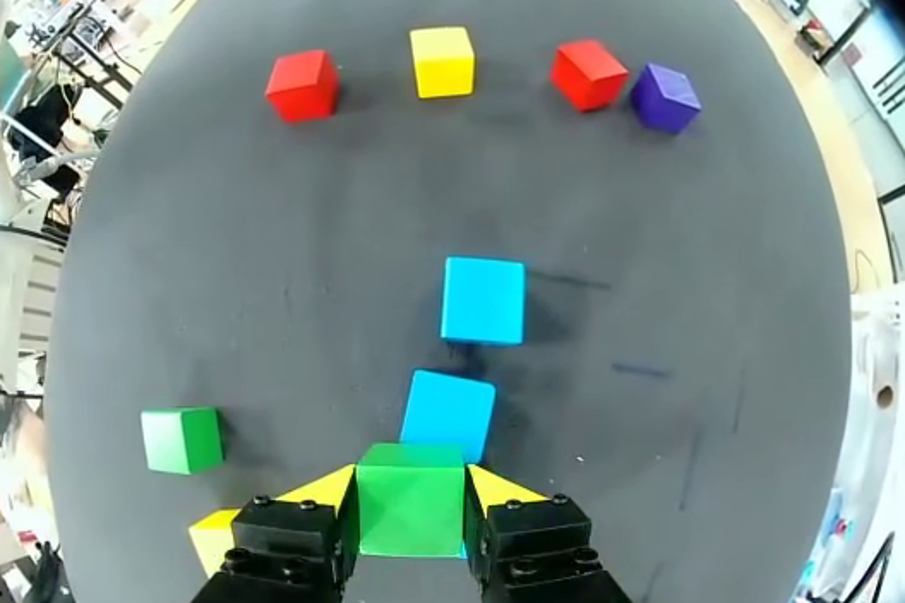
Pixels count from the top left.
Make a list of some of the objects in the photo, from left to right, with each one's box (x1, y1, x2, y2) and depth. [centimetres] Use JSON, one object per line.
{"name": "red cube", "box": [264, 50, 339, 123], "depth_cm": 14.5}
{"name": "blue cube", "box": [399, 370, 495, 464], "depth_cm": 12.7}
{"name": "yellow cube", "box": [410, 27, 475, 99], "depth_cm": 14.1}
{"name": "blue cube", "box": [441, 257, 526, 346], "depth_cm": 12.9}
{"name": "red cube", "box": [550, 39, 629, 111], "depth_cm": 13.6}
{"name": "purple cube", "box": [629, 63, 701, 134], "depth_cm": 13.4}

